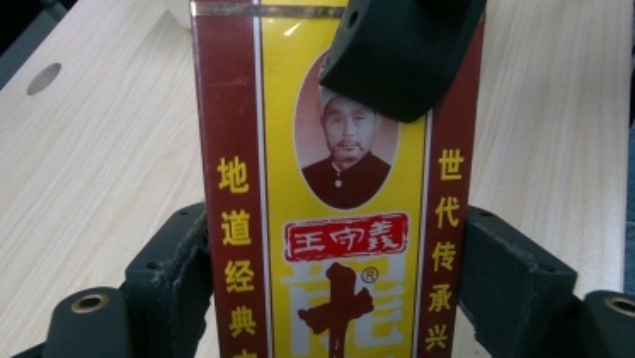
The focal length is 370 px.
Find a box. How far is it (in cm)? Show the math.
Pixel: (336, 183)
Edges: (206, 204), (467, 204)
Size in the image = 467 - 206 = 261 px
True size ≈ 5.6 cm
Depth = focal length · true size / size in the image = 370 · 5.6 / 261 = 7.9 cm
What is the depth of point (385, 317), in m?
0.084
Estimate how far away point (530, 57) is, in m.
0.188
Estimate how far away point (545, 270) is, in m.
0.068
